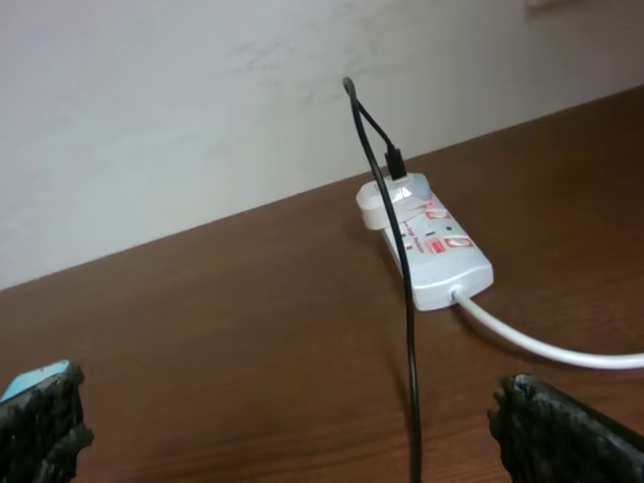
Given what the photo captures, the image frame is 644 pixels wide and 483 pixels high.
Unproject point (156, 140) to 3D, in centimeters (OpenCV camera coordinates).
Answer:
(-22.2, -13.6, 56.9)

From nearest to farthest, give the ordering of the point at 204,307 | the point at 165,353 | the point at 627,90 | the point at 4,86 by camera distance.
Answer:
the point at 165,353, the point at 204,307, the point at 4,86, the point at 627,90

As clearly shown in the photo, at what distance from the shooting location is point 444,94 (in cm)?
58.1

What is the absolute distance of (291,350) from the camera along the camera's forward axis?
0.355 meters

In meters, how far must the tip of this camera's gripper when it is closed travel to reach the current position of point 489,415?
0.208

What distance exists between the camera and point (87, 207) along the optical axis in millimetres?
602

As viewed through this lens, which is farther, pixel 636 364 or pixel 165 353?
pixel 165 353

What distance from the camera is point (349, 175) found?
62.2 cm

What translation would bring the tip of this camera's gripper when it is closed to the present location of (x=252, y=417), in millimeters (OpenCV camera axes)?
(-43, 91, 213)

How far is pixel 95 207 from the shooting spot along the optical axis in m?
0.604

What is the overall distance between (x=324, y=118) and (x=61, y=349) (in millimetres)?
420

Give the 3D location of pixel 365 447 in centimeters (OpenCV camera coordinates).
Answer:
(2.6, 12.5, 26.6)

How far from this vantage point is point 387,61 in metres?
0.554

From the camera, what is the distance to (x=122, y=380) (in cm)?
38.2

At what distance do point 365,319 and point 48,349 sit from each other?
358 millimetres

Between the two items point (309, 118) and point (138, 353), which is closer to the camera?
point (138, 353)

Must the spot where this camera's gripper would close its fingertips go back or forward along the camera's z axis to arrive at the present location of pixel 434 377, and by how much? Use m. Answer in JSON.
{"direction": "forward", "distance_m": 0.201}

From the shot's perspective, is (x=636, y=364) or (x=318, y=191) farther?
(x=318, y=191)

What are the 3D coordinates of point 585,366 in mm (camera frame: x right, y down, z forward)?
(159, 76, 272)

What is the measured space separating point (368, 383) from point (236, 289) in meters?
0.199

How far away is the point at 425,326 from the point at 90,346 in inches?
13.53

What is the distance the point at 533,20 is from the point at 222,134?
41.5 cm

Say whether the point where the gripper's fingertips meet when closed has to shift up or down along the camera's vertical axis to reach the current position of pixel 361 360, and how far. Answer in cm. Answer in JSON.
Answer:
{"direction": "down", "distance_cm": 5.4}

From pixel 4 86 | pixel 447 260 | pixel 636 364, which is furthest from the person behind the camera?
pixel 4 86

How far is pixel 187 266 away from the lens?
535 mm

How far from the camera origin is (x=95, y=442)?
32.8 cm

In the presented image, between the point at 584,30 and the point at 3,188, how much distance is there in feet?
2.610
